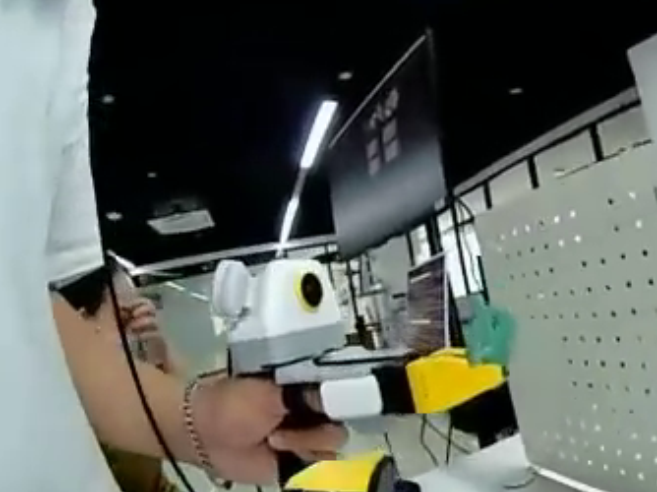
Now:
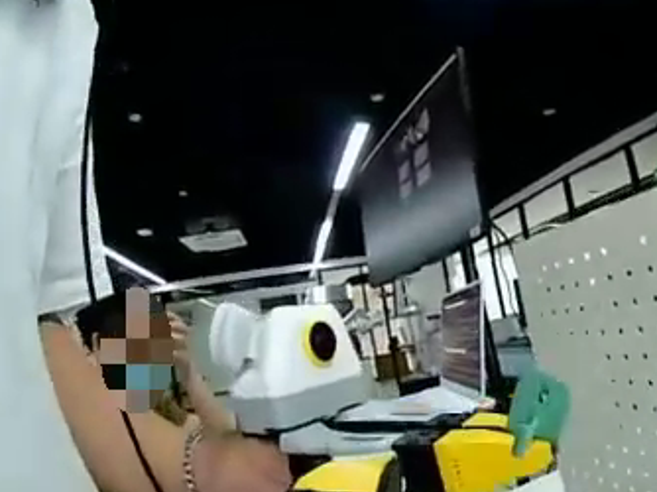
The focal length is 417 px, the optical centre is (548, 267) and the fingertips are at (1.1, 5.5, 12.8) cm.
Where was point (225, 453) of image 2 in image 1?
[223, 394]
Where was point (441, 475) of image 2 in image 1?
[412, 392]
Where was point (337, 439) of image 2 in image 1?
[324, 371]
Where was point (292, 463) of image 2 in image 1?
[285, 395]
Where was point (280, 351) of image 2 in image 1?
[275, 298]
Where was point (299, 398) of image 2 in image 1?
[293, 337]
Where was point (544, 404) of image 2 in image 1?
[496, 333]
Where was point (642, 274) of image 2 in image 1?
[589, 239]
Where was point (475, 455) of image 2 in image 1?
[439, 373]
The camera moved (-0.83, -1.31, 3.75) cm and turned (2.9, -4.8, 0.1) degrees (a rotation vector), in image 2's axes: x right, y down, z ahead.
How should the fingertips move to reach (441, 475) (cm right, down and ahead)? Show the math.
In image 1: (412, 392)
Lens distortion: too large to triangulate
Depth by eye ~ 16.2 cm
Right of the camera ~ -4.7 cm
Down from the camera ~ 9.1 cm
Offset = (right, down, depth) - fingertips = (-4.7, 9.1, 16.2) - (1.1, 5.5, 12.8) = (-5.8, 3.6, 3.4) cm
Between the fingers? no
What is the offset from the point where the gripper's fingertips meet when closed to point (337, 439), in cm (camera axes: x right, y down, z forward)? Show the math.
In image 1: (324, 371)
Lens distortion: too large to triangulate
Depth by eye ~ 17.2 cm
Right of the camera ~ -10.3 cm
Down from the camera ~ 8.4 cm
Offset = (right, down, depth) - fingertips = (-10.3, 8.4, 17.2) - (1.1, 5.5, 12.8) = (-11.4, 2.9, 4.4) cm
Between the fingers? no
